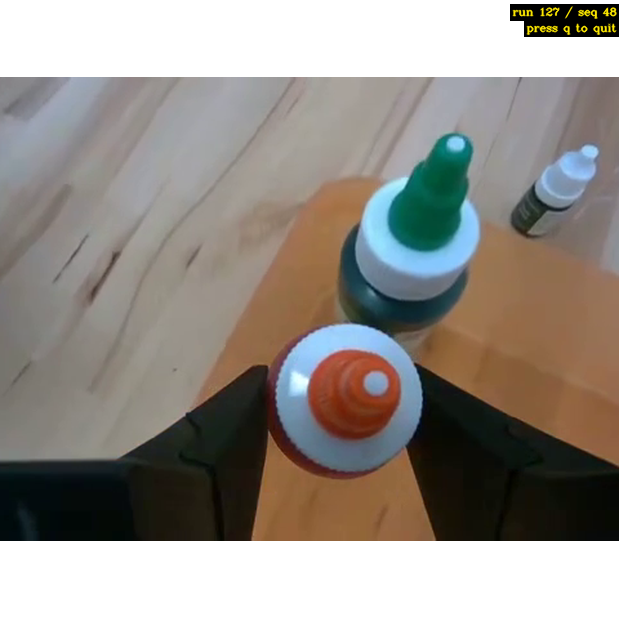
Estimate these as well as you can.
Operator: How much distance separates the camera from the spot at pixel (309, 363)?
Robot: About 8.3 centimeters
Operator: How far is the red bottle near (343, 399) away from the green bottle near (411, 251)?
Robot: About 3.6 centimeters
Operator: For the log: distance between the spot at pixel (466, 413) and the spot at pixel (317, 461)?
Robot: About 2.9 centimeters
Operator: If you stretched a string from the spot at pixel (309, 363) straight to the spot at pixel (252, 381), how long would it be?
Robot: About 1.8 centimeters
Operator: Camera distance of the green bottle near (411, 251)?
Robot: About 9.1 centimeters
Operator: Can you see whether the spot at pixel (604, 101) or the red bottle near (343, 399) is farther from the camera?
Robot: The spot at pixel (604, 101)
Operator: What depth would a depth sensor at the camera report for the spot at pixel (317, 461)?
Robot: About 8.0 centimeters
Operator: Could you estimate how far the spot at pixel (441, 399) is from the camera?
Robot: About 8.2 centimeters
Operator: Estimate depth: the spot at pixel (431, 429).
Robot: About 8.3 centimeters
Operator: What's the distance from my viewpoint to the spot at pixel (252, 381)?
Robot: About 9.4 centimeters
